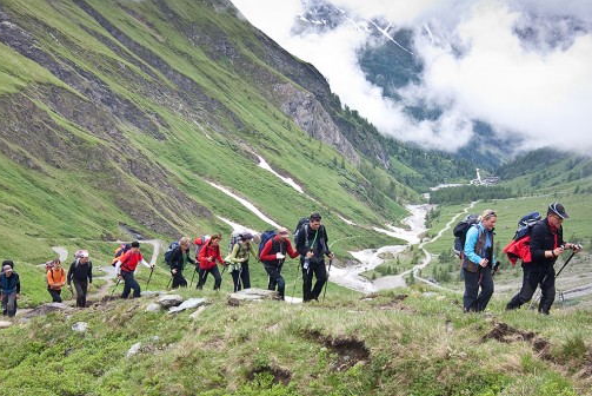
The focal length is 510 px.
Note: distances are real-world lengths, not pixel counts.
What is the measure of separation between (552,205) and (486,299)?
3570 millimetres

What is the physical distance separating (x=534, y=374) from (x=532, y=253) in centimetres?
533

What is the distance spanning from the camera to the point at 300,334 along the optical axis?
14240mm

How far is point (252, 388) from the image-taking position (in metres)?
12.6

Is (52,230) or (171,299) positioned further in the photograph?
(52,230)

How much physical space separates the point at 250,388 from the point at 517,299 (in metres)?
9.02

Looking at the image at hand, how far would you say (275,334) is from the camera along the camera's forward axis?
1442 centimetres

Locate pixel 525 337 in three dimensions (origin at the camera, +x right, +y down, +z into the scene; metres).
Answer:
(5.34, 3.25, 11.69)

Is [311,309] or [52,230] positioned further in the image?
[52,230]

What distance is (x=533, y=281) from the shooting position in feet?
49.3

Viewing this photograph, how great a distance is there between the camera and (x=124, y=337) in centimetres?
1793

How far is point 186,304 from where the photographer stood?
63.6ft

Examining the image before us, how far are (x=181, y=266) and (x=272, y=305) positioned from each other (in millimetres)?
10052

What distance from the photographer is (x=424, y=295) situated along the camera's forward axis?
2247 centimetres

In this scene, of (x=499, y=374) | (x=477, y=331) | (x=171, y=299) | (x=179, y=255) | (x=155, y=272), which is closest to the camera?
(x=499, y=374)

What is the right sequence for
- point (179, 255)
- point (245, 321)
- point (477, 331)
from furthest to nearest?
point (179, 255)
point (245, 321)
point (477, 331)

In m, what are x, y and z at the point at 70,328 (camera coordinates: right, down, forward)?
(-8.58, 4.96, 19.74)

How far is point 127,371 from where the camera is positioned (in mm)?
15331

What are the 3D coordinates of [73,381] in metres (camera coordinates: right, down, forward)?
(-6.56, 5.42, 15.30)

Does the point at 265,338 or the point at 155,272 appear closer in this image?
the point at 265,338

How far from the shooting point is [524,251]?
50.1 feet

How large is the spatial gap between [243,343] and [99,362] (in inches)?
204

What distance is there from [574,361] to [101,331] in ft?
50.4
